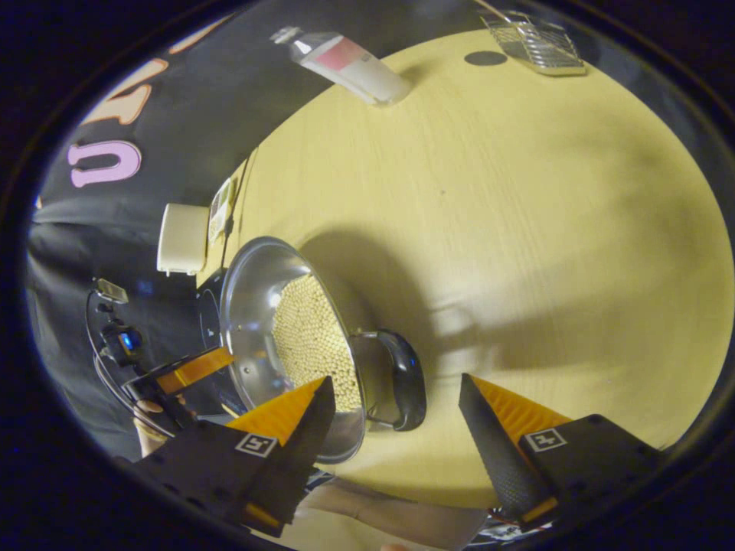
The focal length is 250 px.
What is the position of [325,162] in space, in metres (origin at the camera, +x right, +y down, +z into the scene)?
(-0.060, -0.173, 0.298)

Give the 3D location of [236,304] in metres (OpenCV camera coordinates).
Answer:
(-0.190, 0.046, 0.316)

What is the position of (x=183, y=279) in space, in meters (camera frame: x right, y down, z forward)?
(-0.920, 0.015, 0.966)

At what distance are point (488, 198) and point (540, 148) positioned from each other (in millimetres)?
71

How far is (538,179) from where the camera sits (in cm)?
14.0

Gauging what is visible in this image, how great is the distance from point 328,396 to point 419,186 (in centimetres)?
20.4

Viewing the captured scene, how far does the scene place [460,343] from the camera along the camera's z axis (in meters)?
0.18

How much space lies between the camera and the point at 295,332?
31.4 centimetres

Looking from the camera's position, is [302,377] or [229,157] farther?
[229,157]

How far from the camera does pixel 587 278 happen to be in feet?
0.39

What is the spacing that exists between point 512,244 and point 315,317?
0.23m

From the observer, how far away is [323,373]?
27.8cm

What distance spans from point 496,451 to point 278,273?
11.95 inches

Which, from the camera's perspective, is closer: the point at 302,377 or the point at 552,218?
the point at 552,218

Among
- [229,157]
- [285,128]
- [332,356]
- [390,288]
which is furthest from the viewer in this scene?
[229,157]

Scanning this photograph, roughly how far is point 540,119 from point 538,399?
0.27 metres

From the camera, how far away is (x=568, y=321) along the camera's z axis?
0.413 ft

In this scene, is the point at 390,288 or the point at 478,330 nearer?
the point at 478,330

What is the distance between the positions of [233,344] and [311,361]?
13.7cm

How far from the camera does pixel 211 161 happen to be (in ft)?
1.52

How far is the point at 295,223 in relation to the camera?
330 millimetres

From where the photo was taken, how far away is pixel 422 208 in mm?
206

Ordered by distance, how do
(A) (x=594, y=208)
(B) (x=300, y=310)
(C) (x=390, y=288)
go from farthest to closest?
(B) (x=300, y=310) > (C) (x=390, y=288) > (A) (x=594, y=208)
